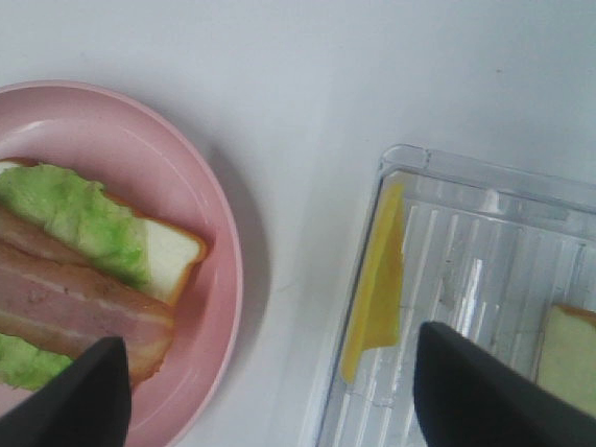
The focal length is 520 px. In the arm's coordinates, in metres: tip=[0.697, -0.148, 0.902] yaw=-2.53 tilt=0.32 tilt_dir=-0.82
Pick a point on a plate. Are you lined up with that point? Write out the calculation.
Plate: at (85, 127)
Going straight down, the gripper lands at: (268, 273)
Error right in the picture: about -0.101 m
Error up in the picture: about 0.078 m
Picture right, in the arm's axes = (cos(yaw), sin(yaw)) = (cos(-2.53), sin(-2.53)) = (-0.819, -0.574)
Picture up, in the arm's axes = (-sin(yaw), cos(yaw)) = (0.574, -0.819)
Move = error right * picture right + error up * picture up = -0.101 * (-0.819, -0.574) + 0.078 * (0.574, -0.819) = (0.127, -0.006) m
Goal = tip + move = (0.697, -0.148) + (0.127, -0.006) = (0.824, -0.154) m
Length of the move = sqrt(0.127^2 + (-0.006)^2) = 0.127 m
Lined up (within 0.02 m)? 0.127 >= 0.02, so no
